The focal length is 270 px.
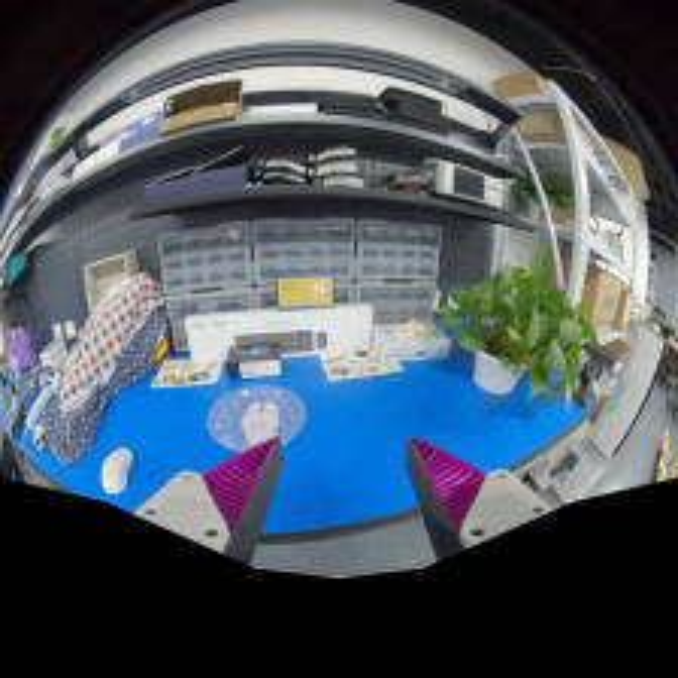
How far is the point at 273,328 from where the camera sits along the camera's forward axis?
704 millimetres

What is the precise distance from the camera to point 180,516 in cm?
6.3

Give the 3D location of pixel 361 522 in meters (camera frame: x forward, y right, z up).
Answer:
(0.318, 0.032, -0.269)

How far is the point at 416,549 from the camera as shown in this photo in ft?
2.812

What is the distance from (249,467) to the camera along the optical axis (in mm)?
114

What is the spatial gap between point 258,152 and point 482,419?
98.4cm

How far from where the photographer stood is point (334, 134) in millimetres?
630

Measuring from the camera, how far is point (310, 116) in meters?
0.489

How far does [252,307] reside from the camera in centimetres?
72.9

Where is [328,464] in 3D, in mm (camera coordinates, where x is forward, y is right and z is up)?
(421, -19, -218)

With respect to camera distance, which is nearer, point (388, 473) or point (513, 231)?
point (388, 473)

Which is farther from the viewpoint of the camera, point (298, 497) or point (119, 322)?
point (119, 322)

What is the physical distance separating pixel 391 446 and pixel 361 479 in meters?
0.096

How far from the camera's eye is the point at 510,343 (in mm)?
525

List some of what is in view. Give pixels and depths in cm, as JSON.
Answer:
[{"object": "leafy potted plant", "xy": [522, 328], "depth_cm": 48.3}, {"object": "round disc", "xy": [255, 416], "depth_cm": 52.0}, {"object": "long white box", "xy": [279, 334], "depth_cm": 71.4}, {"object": "blue tabletop", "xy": [334, 455], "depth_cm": 44.0}]

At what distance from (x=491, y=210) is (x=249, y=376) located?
814mm

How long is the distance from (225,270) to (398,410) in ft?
1.887

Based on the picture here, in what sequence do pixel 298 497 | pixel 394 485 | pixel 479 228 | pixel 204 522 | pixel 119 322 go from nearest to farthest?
pixel 204 522 < pixel 298 497 < pixel 394 485 < pixel 119 322 < pixel 479 228
